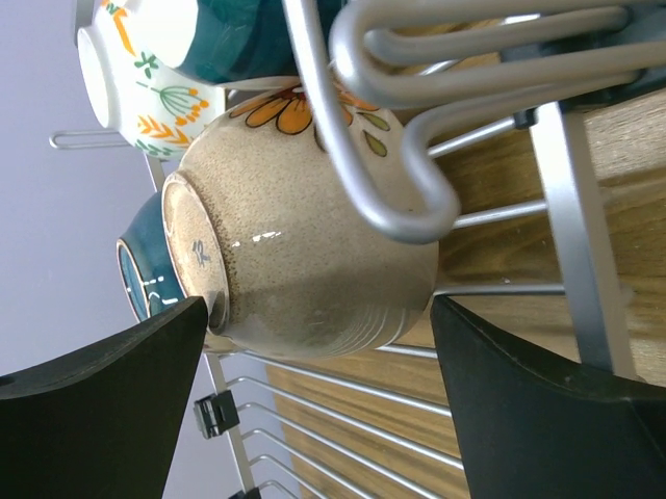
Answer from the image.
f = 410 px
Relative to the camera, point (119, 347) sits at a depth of 9.6cm.
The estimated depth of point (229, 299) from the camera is 12.8cm.
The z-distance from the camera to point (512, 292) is 17.0cm.
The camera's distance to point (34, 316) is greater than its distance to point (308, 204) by 23.1cm.
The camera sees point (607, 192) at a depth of 13.4cm.
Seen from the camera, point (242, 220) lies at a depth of 12.2cm.
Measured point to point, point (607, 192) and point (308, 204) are 9.9cm apart.
